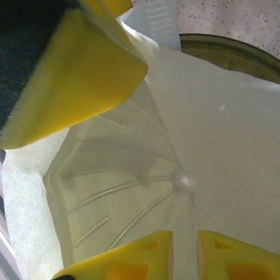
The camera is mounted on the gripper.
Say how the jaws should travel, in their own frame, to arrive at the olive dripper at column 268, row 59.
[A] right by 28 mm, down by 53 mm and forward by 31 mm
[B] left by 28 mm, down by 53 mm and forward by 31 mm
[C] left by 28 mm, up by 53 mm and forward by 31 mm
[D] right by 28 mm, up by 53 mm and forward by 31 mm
D
